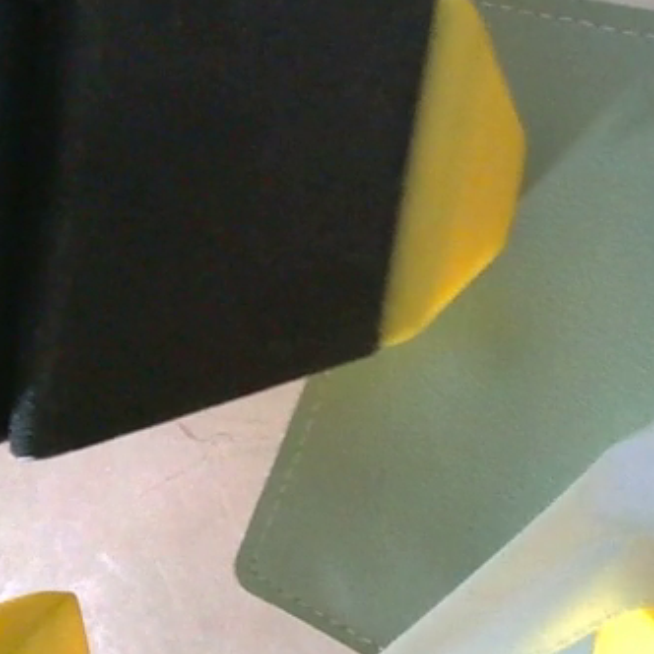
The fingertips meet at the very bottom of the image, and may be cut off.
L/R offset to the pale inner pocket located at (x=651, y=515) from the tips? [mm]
Estimate: 44 millimeters to the right.
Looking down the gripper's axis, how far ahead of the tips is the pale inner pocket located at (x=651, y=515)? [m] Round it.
The pale inner pocket located at (x=651, y=515) is 0.02 meters ahead.
